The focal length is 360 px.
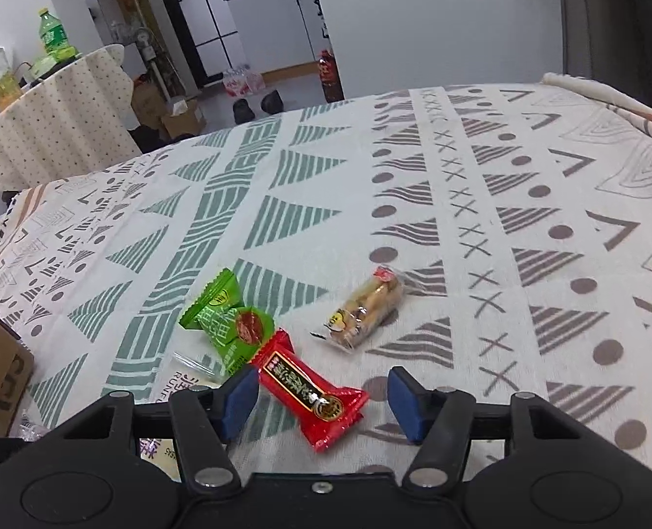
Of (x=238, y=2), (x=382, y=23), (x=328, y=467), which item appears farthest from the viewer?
(x=238, y=2)

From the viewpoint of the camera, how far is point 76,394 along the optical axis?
0.20 metres

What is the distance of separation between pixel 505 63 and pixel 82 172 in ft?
4.83

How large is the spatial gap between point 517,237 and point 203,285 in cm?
21.9

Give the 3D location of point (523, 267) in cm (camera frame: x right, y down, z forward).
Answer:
(11.8, 0.1, 19.6)

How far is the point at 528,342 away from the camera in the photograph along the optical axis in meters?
0.16

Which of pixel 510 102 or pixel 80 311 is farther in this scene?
pixel 510 102

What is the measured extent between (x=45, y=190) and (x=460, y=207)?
824 millimetres

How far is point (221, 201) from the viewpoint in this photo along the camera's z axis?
348 millimetres

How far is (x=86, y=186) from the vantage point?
55.9cm

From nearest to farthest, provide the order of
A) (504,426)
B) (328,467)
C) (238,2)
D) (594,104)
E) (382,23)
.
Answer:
(504,426) < (328,467) < (594,104) < (382,23) < (238,2)

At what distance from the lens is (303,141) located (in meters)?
0.40

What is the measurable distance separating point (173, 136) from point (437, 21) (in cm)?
149.9

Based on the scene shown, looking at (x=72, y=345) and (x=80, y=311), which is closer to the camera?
(x=72, y=345)

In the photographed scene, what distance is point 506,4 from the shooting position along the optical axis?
3.143ft

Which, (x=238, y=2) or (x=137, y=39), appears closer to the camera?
(x=238, y=2)

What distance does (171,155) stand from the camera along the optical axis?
509mm

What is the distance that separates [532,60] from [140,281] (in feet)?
4.91

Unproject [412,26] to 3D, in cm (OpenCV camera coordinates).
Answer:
(31.7, -88.5, 111.2)

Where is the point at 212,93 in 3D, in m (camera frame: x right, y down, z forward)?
(-0.959, -1.470, 2.757)

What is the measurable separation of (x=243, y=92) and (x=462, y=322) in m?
2.51

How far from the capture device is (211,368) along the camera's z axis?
19.7cm

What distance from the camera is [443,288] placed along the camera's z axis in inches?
8.02
